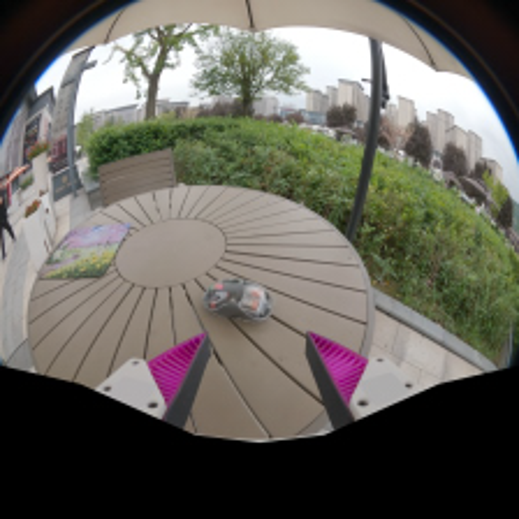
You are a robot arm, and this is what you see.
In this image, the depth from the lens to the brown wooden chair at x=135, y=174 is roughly 97 cm.
